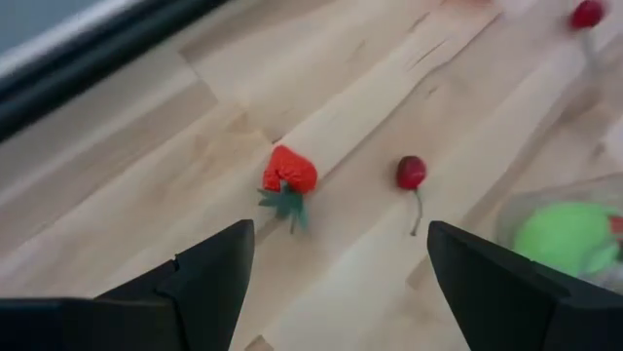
Consider two statements: the small cherry located at (412, 166) is to the right of the strawberry located at (290, 174), and the small cherry located at (412, 166) is to the left of the strawberry located at (290, 174). Which statement fails, the second claim or the first claim?
the second claim
If the small cherry located at (412, 166) slid sideways at a constant speed, which way, right or left, would get it out of the photo later?
left
